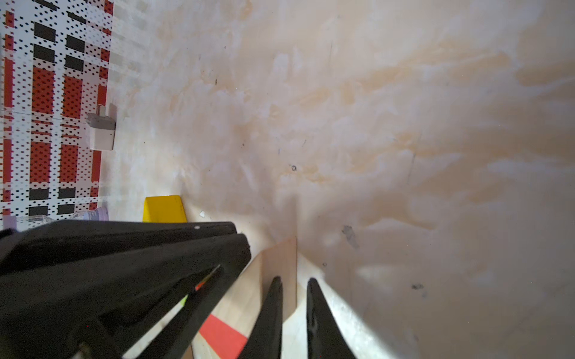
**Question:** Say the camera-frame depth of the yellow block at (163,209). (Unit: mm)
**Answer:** 175 mm

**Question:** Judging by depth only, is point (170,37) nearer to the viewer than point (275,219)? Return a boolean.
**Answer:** False

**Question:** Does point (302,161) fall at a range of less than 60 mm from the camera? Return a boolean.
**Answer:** False

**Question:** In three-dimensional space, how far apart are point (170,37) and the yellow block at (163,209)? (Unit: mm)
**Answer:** 169 mm

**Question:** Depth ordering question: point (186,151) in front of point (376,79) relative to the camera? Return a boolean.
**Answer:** False

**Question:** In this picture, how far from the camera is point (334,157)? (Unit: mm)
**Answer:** 105 mm

